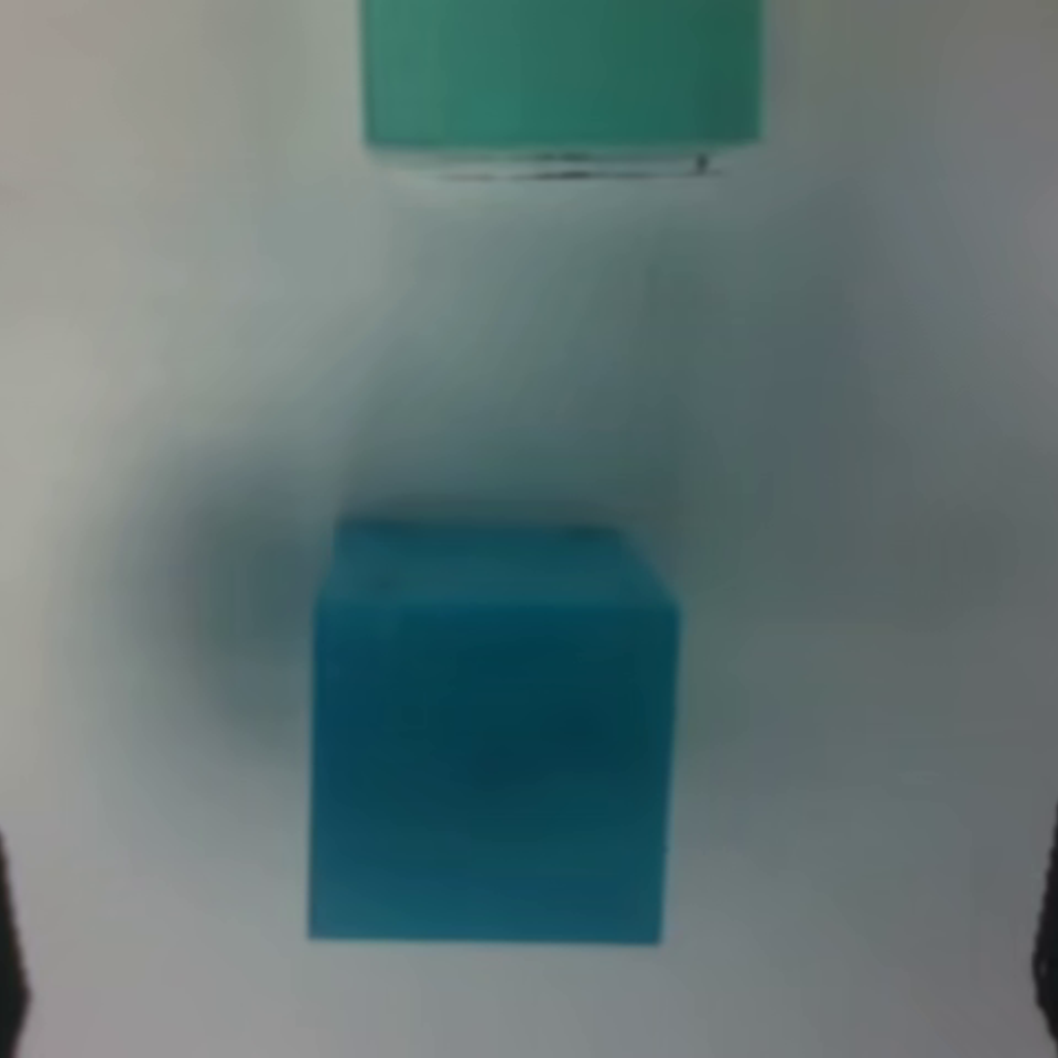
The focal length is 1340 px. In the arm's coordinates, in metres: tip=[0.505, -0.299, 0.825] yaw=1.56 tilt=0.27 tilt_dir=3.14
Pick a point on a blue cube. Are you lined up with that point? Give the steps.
Blue cube: pixel (490, 730)
Spot straight below the gripper: (488, 786)
Error right in the picture: about 0.000 m
Error up in the picture: about 0.006 m
Picture right, in the arm's axes = (cos(yaw), sin(yaw)) = (cos(1.56), sin(1.56)) = (0.011, 1.000)
Picture up, in the arm's axes = (-sin(yaw), cos(yaw)) = (-1.000, 0.011)
Move = error right * picture right + error up * picture up = 0.000 * (0.011, 1.000) + 0.006 * (-1.000, 0.011) = (-0.006, 0.000) m
Target = tip + move = (0.505, -0.299) + (-0.006, 0.000) = (0.499, -0.299) m
Length of the move = sqrt((-0.006)^2 + 0.000^2) = 0.006 m
Lined up (within 0.02 m)? 0.006 < 0.02, so yes
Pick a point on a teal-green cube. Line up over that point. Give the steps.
Teal-green cube: pixel (560, 73)
Spot straight below the gripper: (488, 786)
Error right in the picture: about 0.006 m
Error up in the picture: about 0.072 m
Picture right, in the arm's axes = (cos(yaw), sin(yaw)) = (cos(1.56), sin(1.56)) = (0.011, 1.000)
Picture up, in the arm's axes = (-sin(yaw), cos(yaw)) = (-1.000, 0.011)
Move = error right * picture right + error up * picture up = 0.006 * (0.011, 1.000) + 0.072 * (-1.000, 0.011) = (-0.072, 0.007) m
Target = tip + move = (0.505, -0.299) + (-0.072, 0.007) = (0.433, -0.292) m
Length of the move = sqrt((-0.072)^2 + 0.007^2) = 0.072 m
Already lined up (within 0.02 m)? 0.072 >= 0.02, so no
